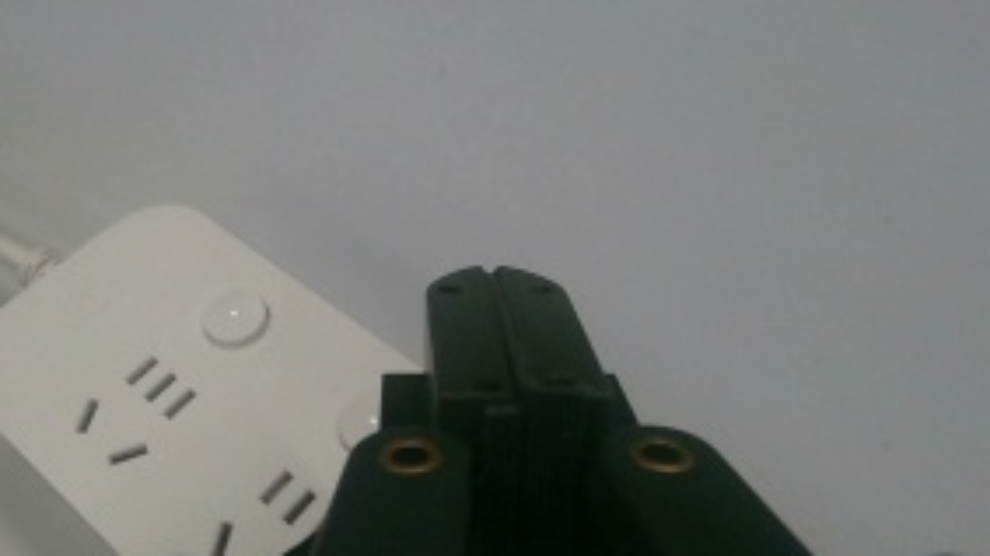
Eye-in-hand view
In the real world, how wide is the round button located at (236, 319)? 1.5 centimeters
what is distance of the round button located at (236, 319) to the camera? 17.1 centimeters
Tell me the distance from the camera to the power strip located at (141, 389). 16.3 centimeters
